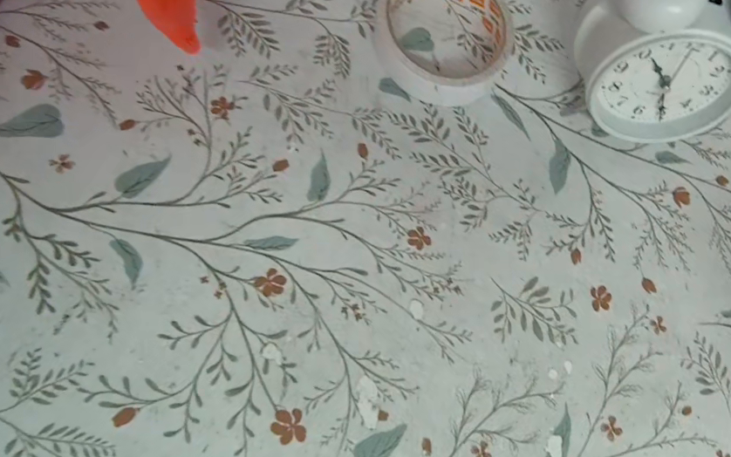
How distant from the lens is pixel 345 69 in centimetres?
40.0

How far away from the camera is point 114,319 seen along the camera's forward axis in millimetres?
348

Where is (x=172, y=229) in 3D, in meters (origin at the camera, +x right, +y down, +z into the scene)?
(-0.101, 0.002, 0.364)

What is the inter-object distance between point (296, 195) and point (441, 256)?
0.092 meters

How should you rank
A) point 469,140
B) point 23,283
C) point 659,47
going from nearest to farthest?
point 659,47 → point 23,283 → point 469,140

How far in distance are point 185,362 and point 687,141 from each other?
0.360 metres

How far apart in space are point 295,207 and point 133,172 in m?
0.087

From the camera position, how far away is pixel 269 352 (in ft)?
1.129

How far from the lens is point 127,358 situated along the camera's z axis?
0.342 meters

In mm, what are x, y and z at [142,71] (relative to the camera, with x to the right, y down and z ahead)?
(-123, -85, 392)

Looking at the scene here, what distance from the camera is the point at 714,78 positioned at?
0.333m

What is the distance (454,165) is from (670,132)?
0.151 metres

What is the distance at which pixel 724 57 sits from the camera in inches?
12.33

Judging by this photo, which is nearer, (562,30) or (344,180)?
(344,180)

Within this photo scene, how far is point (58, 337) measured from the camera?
345 millimetres

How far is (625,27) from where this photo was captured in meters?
0.321

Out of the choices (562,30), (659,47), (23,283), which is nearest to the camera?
(659,47)

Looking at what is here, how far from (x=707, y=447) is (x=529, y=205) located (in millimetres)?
190

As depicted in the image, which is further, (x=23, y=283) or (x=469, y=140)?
(x=469, y=140)

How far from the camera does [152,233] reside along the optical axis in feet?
1.191

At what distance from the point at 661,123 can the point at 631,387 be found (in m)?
0.172

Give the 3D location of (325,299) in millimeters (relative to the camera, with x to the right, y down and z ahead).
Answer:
(-19, 39, 354)

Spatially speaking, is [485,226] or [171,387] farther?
[485,226]
